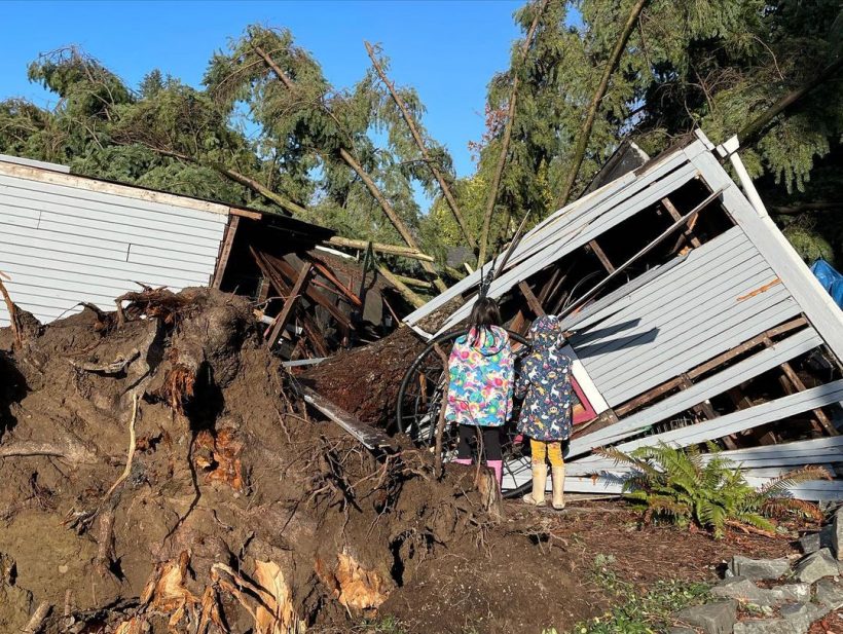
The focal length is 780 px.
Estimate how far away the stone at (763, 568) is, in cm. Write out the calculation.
Edges: (728, 566), (790, 570)
Actual size ≈ 38.6 cm
Apparent size = √((790 - 728)² + (570 - 566)²) = 62 px
Depth = focal length · actual size / apparent size = 780 · 38.6 / 62 = 485.6 cm
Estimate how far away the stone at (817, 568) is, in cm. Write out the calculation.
Edges: (794, 576), (839, 563)
Actual size ≈ 29.4 cm
Apparent size = √((839 - 794)² + (576 - 563)²) = 47 px
Depth = focal length · actual size / apparent size = 780 · 29.4 / 47 = 487.9 cm
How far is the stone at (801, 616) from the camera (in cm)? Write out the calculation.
Edges: (780, 616), (829, 611)
Actual size ≈ 28.0 cm
Apparent size = √((829 - 780)² + (616 - 611)²) = 49 px
Depth = focal length · actual size / apparent size = 780 · 28.0 / 49 = 445.7 cm
